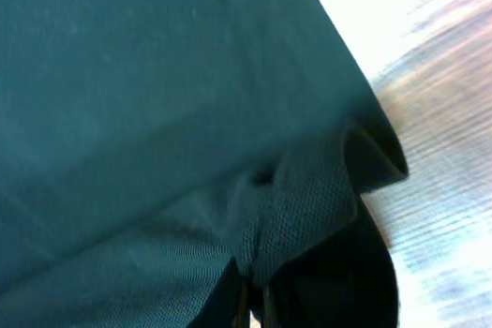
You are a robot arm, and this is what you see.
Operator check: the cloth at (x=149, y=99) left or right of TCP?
Left.
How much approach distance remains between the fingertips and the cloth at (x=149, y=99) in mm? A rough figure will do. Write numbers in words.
Eighty-six millimetres.
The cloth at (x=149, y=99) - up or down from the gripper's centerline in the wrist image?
Up.
